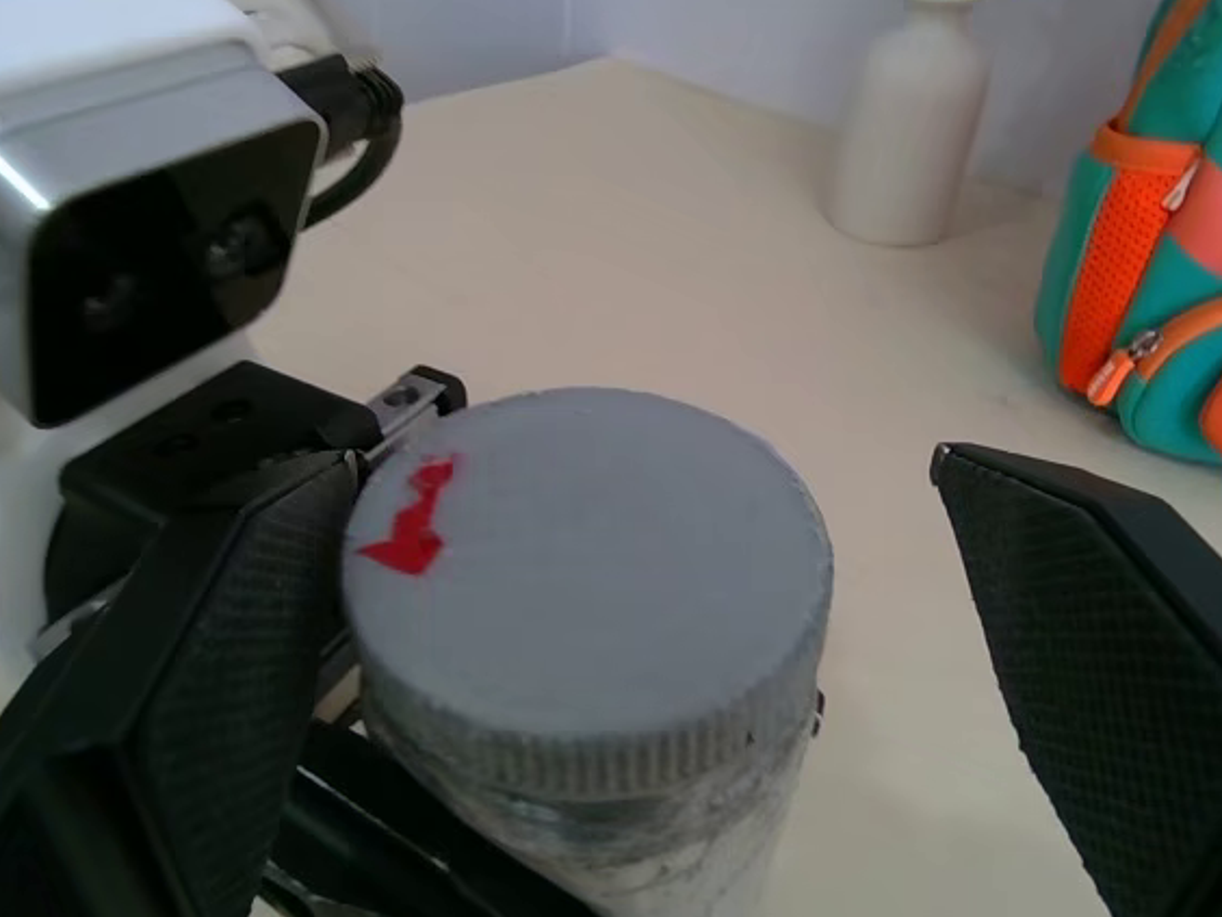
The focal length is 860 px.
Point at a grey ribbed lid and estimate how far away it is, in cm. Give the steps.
Pixel: (614, 625)
Edge pixels: (345, 593), (830, 593)
Size in pixels = 830 - 345 = 485 px
Actual size ~ 4.4 cm
Distance from the camera = focal length * actual size / size in pixels = 860 * 4.4 / 485 = 7.8 cm
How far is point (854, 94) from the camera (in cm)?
51.4
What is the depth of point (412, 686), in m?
0.070
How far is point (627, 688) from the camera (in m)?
0.069
